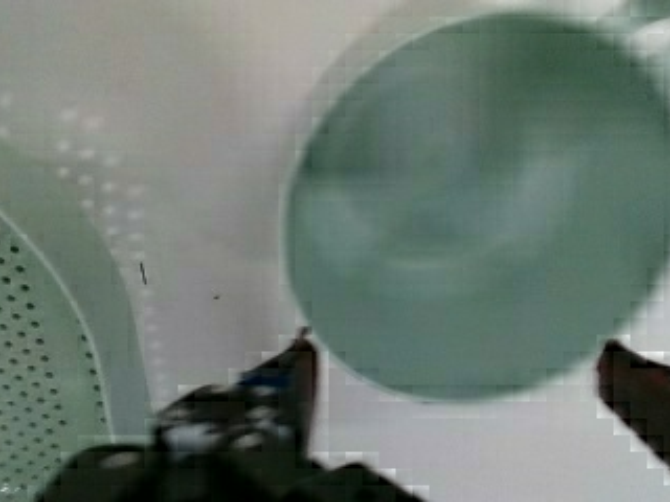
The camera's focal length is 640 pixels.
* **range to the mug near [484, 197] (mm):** 258
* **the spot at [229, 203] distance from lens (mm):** 269
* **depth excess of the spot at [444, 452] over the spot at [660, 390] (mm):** 134
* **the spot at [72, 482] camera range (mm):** 94
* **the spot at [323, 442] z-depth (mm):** 277
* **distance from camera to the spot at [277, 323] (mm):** 261
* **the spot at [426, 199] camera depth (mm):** 260
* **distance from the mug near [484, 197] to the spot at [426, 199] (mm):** 23
